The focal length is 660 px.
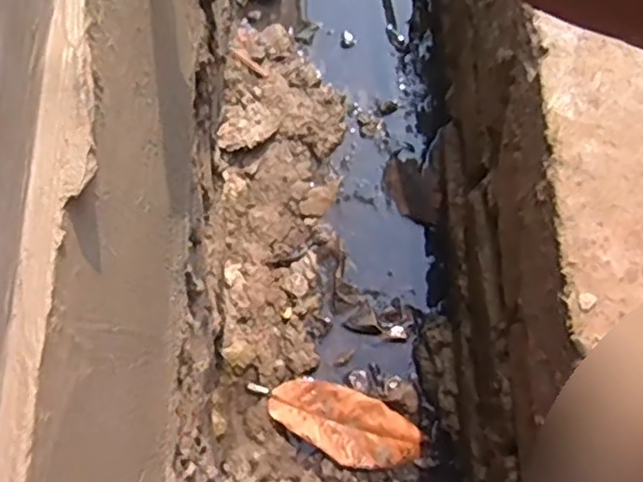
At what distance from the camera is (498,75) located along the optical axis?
2.407ft

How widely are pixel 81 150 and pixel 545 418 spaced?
466 mm

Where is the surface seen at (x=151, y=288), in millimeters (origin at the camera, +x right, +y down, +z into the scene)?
(-121, 34, 471)

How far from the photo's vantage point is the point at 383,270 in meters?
0.950

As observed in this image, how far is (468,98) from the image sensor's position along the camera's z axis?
33.27 inches

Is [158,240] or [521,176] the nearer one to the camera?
[158,240]

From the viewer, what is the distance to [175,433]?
0.520 metres

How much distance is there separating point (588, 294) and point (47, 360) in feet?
1.432

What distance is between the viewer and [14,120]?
30.7cm

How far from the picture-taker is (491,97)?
0.762 metres

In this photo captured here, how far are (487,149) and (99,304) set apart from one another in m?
0.537

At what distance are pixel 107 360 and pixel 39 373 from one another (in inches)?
3.23

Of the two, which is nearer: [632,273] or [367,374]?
[632,273]

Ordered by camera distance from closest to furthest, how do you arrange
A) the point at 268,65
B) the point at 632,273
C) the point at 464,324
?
the point at 632,273
the point at 464,324
the point at 268,65

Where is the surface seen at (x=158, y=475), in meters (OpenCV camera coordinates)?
(-0.118, 0.171, 0.480)

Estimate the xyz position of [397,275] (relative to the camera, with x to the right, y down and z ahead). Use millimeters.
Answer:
(108, 49, 947)

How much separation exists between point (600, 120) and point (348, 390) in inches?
18.83

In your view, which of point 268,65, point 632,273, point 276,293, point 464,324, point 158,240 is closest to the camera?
point 158,240

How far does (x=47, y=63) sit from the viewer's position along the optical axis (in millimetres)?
337

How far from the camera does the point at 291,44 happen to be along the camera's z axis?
104.4 cm

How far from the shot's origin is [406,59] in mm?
1038

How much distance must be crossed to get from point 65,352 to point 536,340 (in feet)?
1.414

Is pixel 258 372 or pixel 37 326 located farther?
pixel 258 372
